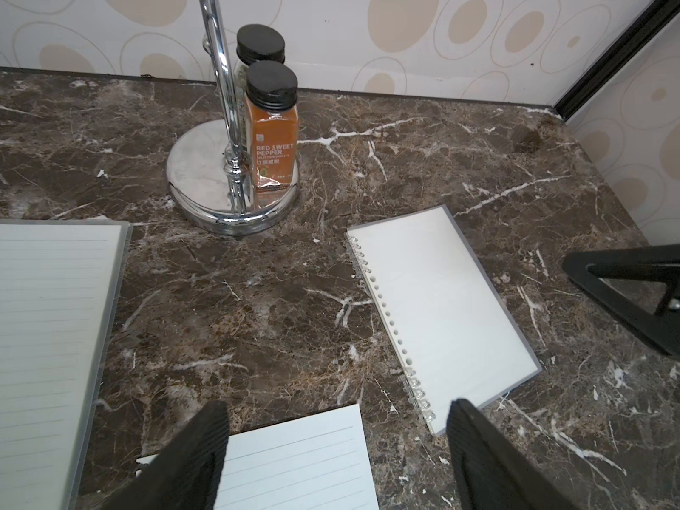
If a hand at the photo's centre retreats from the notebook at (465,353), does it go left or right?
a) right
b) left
b
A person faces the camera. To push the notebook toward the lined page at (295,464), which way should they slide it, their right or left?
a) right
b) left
a
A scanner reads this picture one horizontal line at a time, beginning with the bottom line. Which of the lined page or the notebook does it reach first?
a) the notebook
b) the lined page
b
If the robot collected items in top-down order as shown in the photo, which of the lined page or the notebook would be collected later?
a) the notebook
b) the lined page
b
